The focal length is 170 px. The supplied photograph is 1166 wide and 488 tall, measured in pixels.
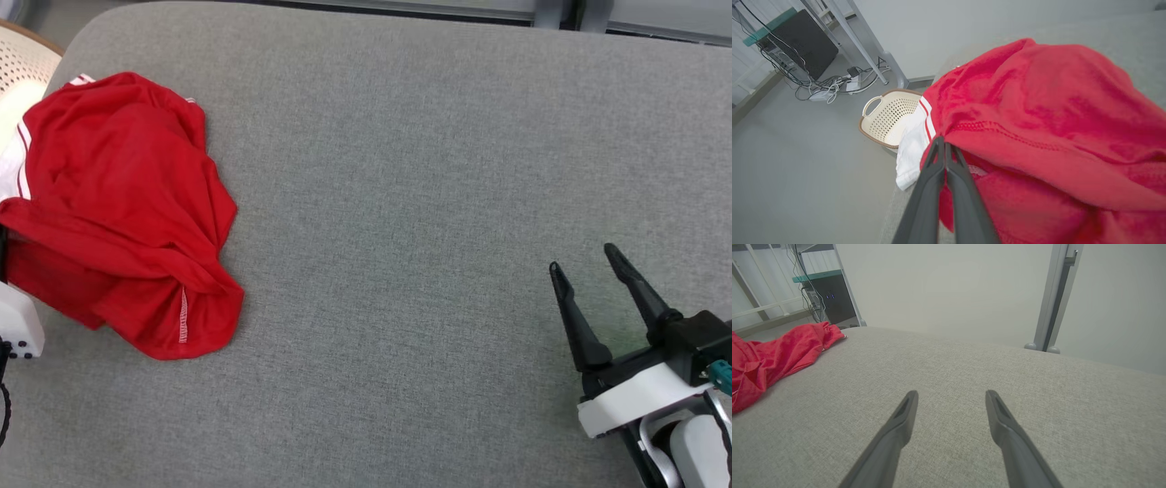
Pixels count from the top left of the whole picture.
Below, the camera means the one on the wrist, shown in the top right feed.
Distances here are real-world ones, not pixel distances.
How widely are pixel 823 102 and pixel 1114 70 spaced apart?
1.505 metres

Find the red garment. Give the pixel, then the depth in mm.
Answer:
[1054, 102], 133 mm

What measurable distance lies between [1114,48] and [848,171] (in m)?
0.906

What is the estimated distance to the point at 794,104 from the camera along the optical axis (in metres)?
1.357

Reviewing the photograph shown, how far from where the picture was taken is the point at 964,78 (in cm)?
22.0

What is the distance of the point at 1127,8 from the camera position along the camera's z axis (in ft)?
1.448

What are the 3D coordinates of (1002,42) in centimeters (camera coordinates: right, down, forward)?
(9.5, -15.6, 29.5)

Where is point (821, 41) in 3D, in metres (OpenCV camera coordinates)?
(-1.191, -0.830, 1.506)

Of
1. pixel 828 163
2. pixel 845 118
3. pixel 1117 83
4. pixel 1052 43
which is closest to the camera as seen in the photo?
pixel 1117 83

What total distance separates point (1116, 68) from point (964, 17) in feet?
1.832

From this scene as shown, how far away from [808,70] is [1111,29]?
1.821m

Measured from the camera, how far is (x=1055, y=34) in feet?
0.832

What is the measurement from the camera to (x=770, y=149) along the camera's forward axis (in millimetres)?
1097

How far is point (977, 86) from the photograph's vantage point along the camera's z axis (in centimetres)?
20.6

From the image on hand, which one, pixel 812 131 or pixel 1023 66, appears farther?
pixel 812 131

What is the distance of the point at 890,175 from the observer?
65.9 cm

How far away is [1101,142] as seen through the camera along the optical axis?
0.386 ft

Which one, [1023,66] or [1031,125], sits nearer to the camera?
[1031,125]
